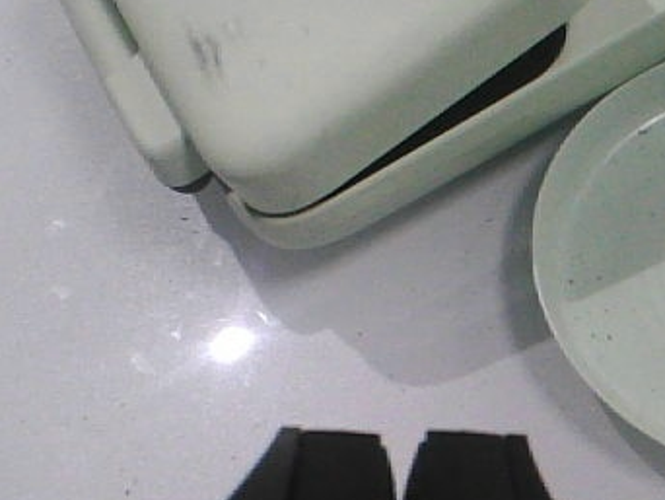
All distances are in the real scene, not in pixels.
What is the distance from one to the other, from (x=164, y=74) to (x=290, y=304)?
4.23 inches

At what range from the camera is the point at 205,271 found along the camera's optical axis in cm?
42.0

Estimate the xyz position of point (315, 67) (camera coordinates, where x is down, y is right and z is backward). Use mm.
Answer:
(-62, -5, -326)

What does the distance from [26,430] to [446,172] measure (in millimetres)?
202

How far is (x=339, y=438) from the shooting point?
0.112m

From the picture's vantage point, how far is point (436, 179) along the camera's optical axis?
0.371 metres

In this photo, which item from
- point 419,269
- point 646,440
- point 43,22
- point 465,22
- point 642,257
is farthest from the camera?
point 43,22

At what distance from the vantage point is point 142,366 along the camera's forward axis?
1.326ft

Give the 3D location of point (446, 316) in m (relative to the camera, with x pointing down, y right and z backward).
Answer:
(0.027, 0.046, -0.381)

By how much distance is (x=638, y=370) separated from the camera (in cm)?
34.5

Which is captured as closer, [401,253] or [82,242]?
[401,253]

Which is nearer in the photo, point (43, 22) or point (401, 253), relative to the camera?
point (401, 253)

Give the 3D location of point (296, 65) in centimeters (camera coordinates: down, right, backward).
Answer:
(-6.3, -1.2, -32.8)

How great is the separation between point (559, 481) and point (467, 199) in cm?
12.7

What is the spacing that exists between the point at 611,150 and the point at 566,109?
29 millimetres

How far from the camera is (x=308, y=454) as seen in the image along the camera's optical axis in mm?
108

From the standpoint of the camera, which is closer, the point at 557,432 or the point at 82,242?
the point at 557,432

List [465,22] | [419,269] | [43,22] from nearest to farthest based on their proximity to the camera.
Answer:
[465,22], [419,269], [43,22]

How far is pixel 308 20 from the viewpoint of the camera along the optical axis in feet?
1.093

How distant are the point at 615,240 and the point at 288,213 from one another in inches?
5.14

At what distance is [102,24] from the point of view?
1.300 ft

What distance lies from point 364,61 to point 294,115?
1.16 inches

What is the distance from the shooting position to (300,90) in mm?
325
